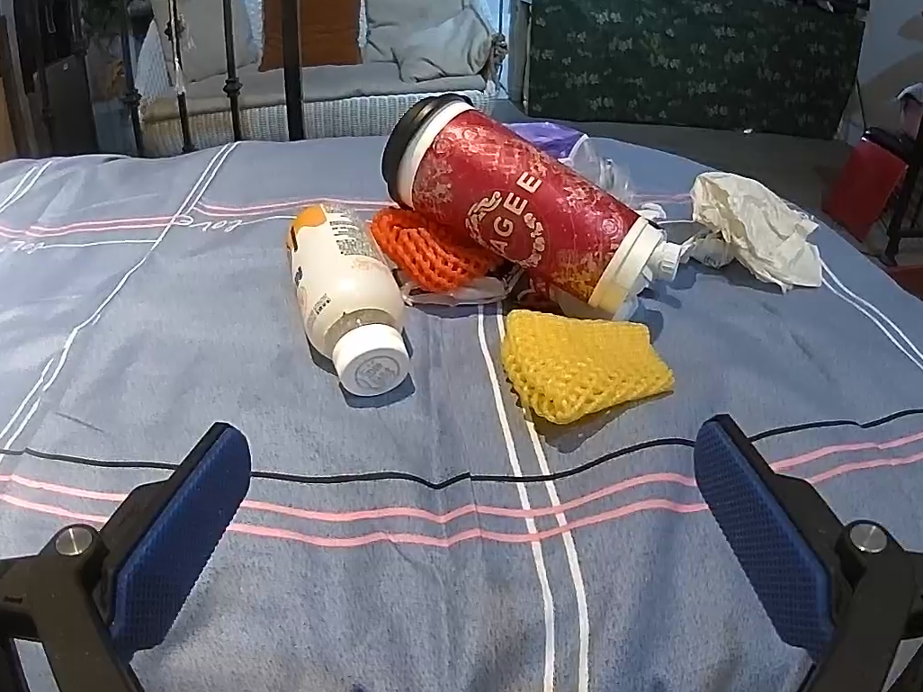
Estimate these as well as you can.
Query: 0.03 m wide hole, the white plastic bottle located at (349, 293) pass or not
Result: nope
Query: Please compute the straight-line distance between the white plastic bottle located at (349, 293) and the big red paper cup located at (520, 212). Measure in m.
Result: Around 0.117 m.
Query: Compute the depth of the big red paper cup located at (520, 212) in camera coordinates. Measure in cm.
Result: About 34.6 cm.
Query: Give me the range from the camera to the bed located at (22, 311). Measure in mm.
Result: Looks like 339 mm.
